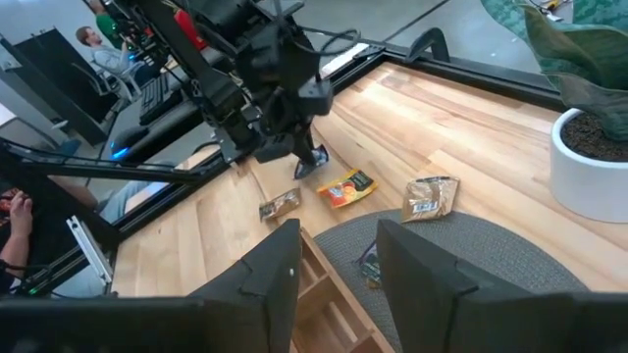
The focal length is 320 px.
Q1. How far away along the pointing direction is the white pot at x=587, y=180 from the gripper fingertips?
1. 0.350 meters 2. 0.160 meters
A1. 2

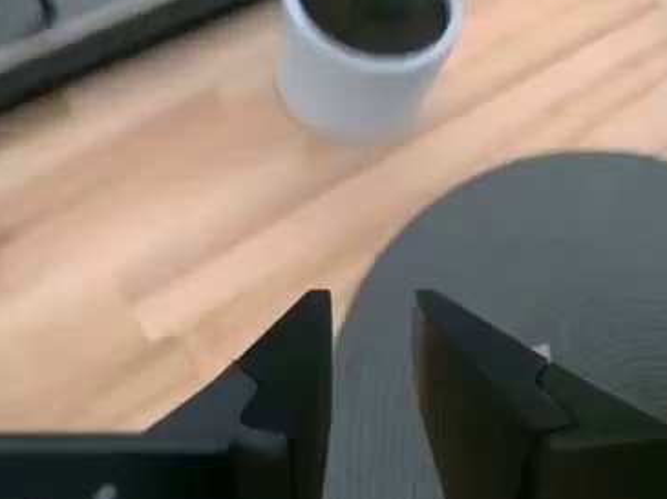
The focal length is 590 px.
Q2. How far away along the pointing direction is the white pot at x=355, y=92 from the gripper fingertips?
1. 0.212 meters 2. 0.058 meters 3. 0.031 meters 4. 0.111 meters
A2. 1

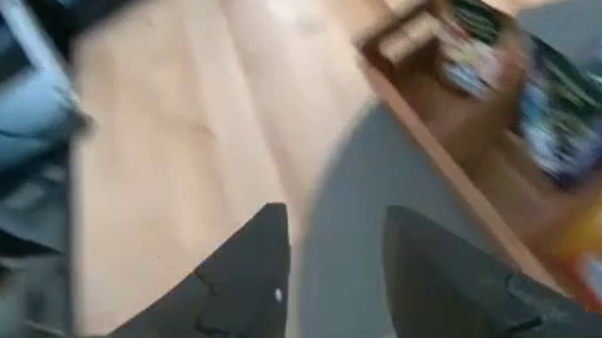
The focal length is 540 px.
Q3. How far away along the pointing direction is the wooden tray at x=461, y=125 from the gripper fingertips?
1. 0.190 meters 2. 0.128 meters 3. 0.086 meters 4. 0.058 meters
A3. 1

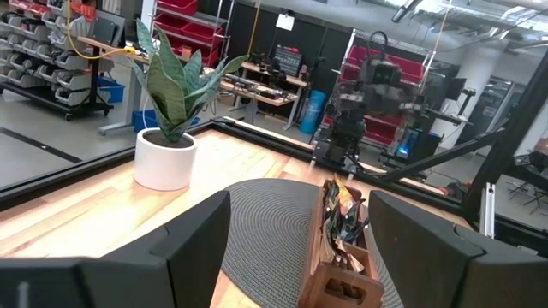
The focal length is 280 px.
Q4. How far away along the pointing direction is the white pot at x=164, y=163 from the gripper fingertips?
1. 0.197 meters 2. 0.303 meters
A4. 2

